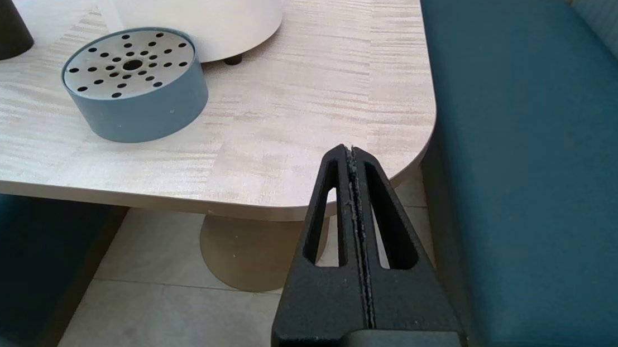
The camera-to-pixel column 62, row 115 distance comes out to 35.9cm.
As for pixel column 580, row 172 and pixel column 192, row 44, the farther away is pixel column 580, row 172.
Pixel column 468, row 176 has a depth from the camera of 63.8cm.
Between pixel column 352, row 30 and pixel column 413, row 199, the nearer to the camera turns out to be pixel column 352, row 30.
